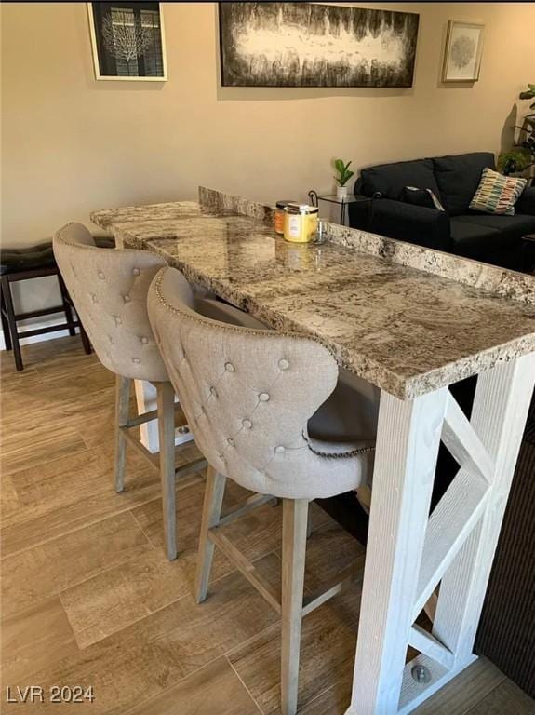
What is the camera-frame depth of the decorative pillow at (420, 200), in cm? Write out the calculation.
Opposite edges: (401, 197), (443, 207)
Actual size across the view ≈ 32.8 cm
Size in pixels = √((443 - 401)² + (207 - 197)²) = 43 px
Focal length ≈ 550 px
Depth = focal length · actual size / size in pixels = 550 · 32.8 / 43 = 419.5 cm
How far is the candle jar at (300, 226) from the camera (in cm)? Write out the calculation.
Opposite edges: (300, 204), (300, 243)
Actual size across the view ≈ 12.4 cm
Size in pixels = 243 - 204 = 39 px
Depth = focal length · actual size / size in pixels = 550 · 12.4 / 39 = 174.9 cm
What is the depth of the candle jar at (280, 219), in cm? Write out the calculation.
Opposite edges: (287, 200), (277, 233)
Actual size across the view ≈ 11.6 cm
Size in pixels = √((287 - 277)² + (233 - 200)²) = 34 px
Depth = focal length · actual size / size in pixels = 550 · 11.6 / 34 = 187.6 cm
